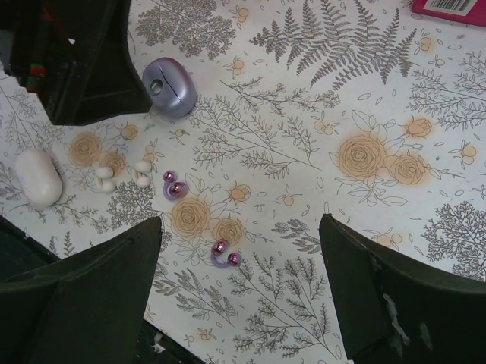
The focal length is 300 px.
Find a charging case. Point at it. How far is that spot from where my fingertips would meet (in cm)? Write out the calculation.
Where the fingertips would meet: at (240, 223), depth ≈ 14.9 cm
Charging case: at (41, 185), depth ≈ 30.9 cm
Forward = object depth - fingertip depth = 30.9 - 14.9 = 16.0 cm
Right of the fingertips ≈ -21.0 cm
Down from the fingertips ≈ -1.9 cm
Distance = sqrt(forward^2 + right^2 + down^2) = sqrt(16.0^2 + (-21.0)^2 + (-1.9)^2) = 26.5 cm
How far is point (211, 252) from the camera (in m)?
0.28
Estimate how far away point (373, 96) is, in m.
0.28
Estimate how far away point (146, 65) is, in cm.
33.0
